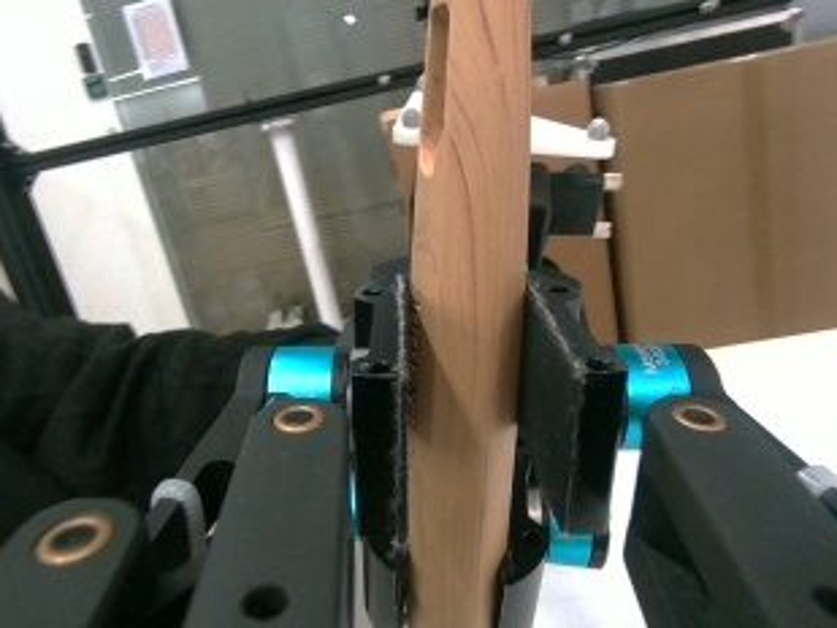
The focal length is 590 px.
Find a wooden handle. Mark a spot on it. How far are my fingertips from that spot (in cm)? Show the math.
Where the fingertips would meet: at (447, 336), depth ~ 11.2 cm
Wooden handle: at (469, 209), depth ~ 9.3 cm
Forward = object depth - fingertip depth = 9.3 - 11.2 = -1.9 cm
Right of the fingertips ~ 0.2 cm
Down from the fingertips ~ -2.1 cm
Straight-line distance = sqrt(forward**2 + right**2 + down**2) = sqrt((-1.9)**2 + 0.2**2 + (-2.1)**2) = 2.8 cm
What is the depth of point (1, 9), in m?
2.41
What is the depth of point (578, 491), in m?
0.08
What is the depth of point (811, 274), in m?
1.73
